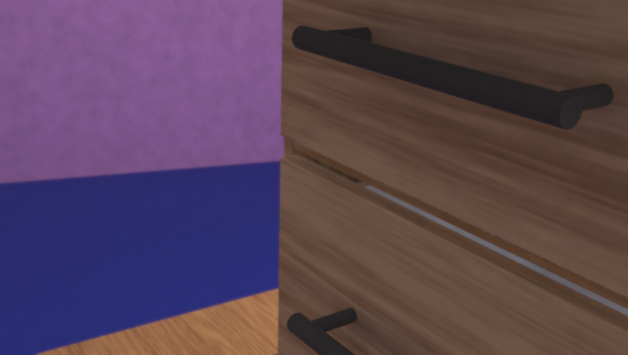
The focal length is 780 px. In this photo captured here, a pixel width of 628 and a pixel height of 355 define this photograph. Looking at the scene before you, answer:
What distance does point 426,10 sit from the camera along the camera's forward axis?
0.330 metres

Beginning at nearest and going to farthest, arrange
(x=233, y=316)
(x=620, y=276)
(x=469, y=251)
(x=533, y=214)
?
(x=620, y=276)
(x=533, y=214)
(x=469, y=251)
(x=233, y=316)

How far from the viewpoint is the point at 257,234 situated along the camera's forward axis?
2939 millimetres

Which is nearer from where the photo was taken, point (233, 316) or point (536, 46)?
point (536, 46)

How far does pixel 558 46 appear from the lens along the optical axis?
27.9 centimetres

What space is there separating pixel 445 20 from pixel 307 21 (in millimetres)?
101

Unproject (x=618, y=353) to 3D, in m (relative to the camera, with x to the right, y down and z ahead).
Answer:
(0.109, 0.063, 0.281)

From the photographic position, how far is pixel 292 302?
1.532ft

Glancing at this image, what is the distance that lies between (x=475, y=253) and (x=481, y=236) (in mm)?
12

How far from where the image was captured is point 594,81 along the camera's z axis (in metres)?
0.269

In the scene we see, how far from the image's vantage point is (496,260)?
328 mm

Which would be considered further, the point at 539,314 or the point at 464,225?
the point at 464,225

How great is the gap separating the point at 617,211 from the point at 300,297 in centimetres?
22.7

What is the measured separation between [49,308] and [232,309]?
1.692 meters

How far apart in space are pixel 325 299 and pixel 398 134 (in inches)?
4.78

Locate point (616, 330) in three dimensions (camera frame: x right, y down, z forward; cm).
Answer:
(10.8, 5.5, 27.9)

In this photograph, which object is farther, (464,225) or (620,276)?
(464,225)

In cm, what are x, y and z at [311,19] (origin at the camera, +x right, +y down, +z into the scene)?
(-0.1, -8.1, 40.0)

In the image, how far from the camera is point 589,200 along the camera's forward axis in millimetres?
279

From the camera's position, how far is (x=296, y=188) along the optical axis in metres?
0.441

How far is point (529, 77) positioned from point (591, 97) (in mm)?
38

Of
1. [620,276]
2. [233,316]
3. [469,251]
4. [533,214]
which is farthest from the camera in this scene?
[233,316]

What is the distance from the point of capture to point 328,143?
407 millimetres
